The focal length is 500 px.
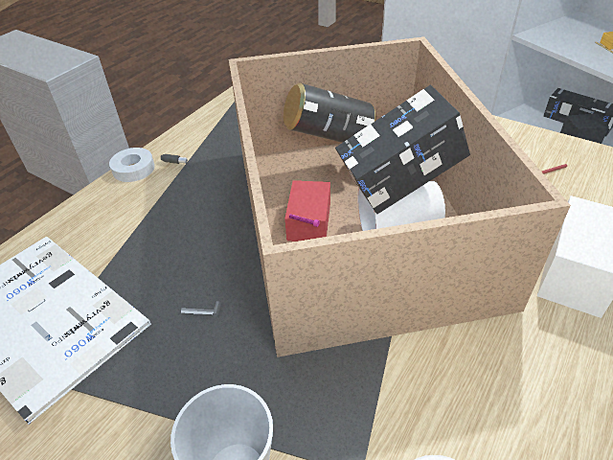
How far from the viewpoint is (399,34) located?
1462mm

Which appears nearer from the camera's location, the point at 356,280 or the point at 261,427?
the point at 261,427

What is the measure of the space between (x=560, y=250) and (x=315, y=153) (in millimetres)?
414

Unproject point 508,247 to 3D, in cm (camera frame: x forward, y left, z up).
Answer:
(51.2, -20.6, -1.8)

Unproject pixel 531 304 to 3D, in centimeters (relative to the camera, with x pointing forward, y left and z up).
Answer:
(61.4, -27.5, -9.1)

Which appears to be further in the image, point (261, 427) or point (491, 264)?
point (491, 264)

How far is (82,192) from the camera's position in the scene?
799mm

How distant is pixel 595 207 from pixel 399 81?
34.6 centimetres

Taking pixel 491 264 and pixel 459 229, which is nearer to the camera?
pixel 459 229

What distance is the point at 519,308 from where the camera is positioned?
1.956 feet

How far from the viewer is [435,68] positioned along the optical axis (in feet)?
2.37

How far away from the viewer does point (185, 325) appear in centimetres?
60.5

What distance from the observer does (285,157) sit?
0.84 meters

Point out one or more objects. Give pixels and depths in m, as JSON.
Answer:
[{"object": "box", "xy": [581, 260], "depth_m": 0.563}, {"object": "block", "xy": [307, 207], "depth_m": 0.683}, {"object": "can", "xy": [326, 113], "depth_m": 0.690}, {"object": "book", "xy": [56, 326], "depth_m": 0.599}]

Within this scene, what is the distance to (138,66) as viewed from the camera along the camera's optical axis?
2709 mm

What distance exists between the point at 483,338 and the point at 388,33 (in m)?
1.12

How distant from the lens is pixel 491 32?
4.879 ft

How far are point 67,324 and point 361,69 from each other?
1.791 ft
